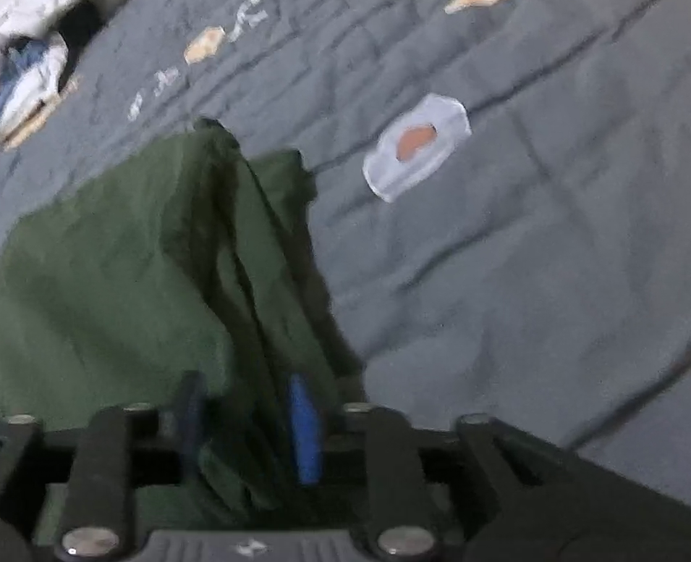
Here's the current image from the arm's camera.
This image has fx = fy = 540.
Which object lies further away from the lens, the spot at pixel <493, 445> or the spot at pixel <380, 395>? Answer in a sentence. I'd go with the spot at pixel <380, 395>.
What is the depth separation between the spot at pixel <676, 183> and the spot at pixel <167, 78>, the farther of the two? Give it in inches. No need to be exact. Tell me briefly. 15 inches.
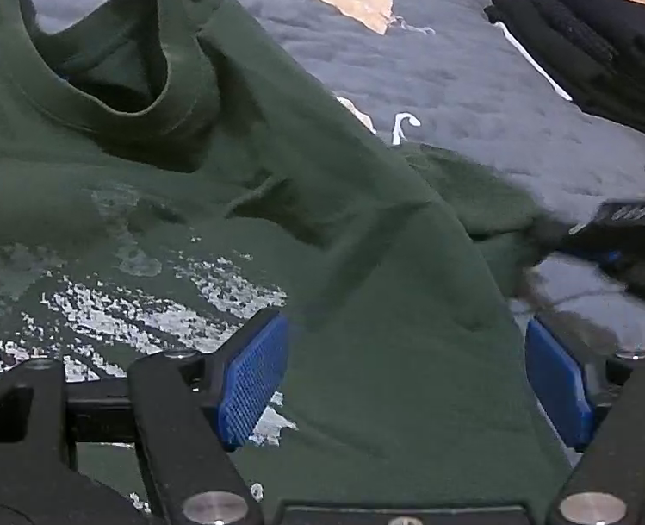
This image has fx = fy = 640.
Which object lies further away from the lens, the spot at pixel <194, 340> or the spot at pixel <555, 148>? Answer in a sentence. I'd go with the spot at pixel <555, 148>.
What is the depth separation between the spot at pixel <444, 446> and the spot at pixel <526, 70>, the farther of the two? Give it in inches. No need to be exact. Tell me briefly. 24 inches.
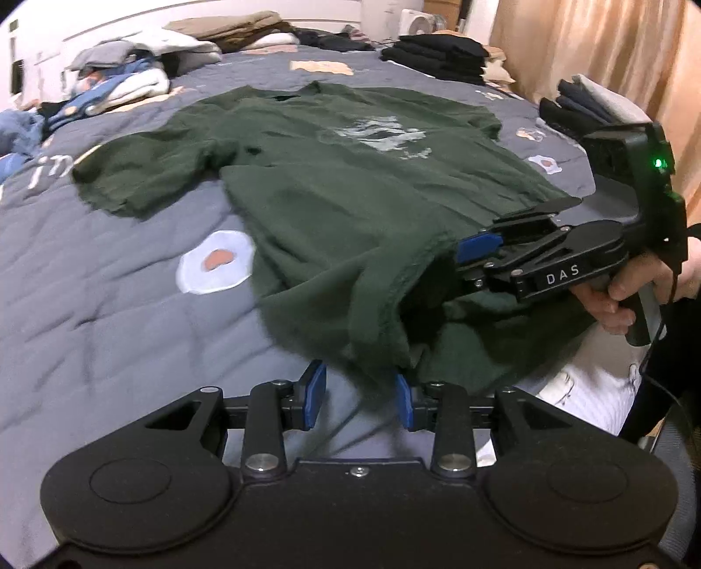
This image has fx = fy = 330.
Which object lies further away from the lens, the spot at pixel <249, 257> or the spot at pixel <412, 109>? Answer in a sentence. I'd go with the spot at pixel <412, 109>.
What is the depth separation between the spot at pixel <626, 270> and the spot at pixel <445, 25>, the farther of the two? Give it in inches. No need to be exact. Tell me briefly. 56 inches.
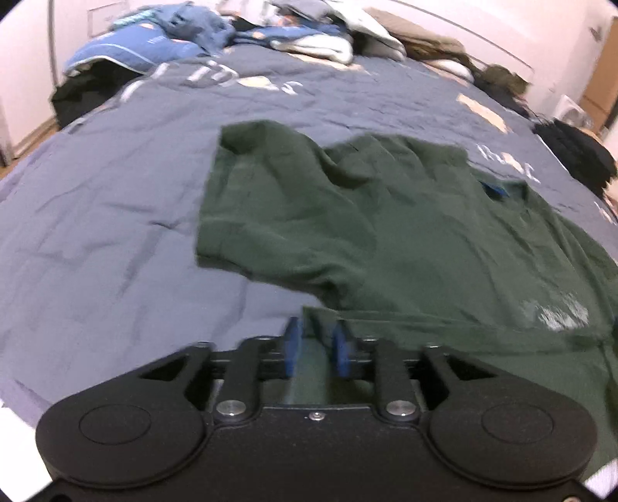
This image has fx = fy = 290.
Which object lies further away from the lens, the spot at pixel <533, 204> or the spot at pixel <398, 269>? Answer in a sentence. I'd go with the spot at pixel <533, 204>.
